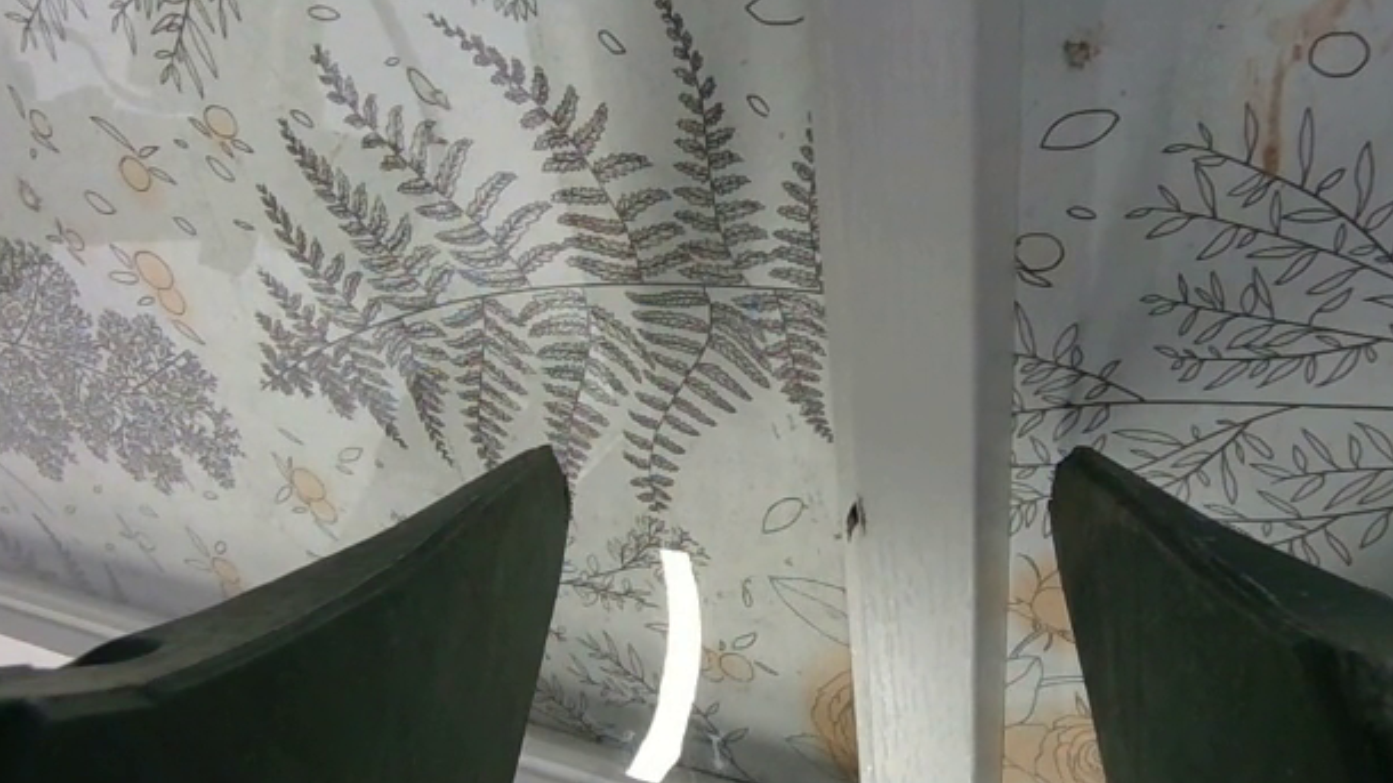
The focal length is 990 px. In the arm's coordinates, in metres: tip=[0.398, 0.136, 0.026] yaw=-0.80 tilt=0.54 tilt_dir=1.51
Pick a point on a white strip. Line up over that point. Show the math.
White strip: at (656, 759)
Where the gripper would land: (854, 400)
Gap right in the picture: about -0.049 m
Gap up in the picture: about -0.112 m
Picture right, in the arm's axes = (cos(yaw), sin(yaw)) = (cos(-0.80), sin(-0.80)) = (0.697, -0.717)
Picture up, in the arm's axes = (-sin(yaw), cos(yaw)) = (0.717, 0.697)
Move = gap right * picture right + gap up * picture up = -0.049 * (0.697, -0.717) + (-0.112) * (0.717, 0.697) = (-0.114, -0.043) m
Target = tip + move = (0.398, 0.136) + (-0.114, -0.043) = (0.284, 0.093) m
Length of the move = sqrt((-0.114)^2 + (-0.043)^2) = 0.122 m
Lined up before the move (within 0.02 m)? 0.122 >= 0.02, so no
